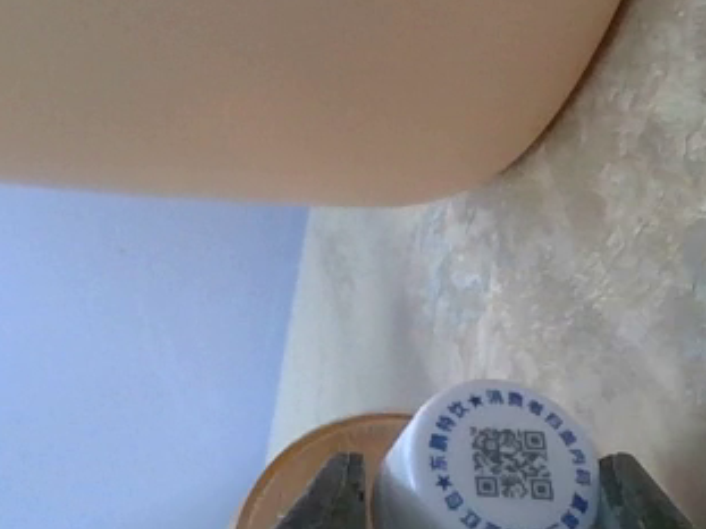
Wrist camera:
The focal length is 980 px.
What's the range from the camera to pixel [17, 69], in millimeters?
It's 173 millimeters away.
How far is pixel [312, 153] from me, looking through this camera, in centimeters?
Estimated at 20.1 centimeters.
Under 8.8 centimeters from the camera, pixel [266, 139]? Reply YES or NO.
NO
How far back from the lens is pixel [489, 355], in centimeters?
About 23.6 centimeters.
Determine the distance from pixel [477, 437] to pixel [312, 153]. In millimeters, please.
About 90 millimeters, straight-line.
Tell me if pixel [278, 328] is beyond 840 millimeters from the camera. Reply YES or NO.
NO
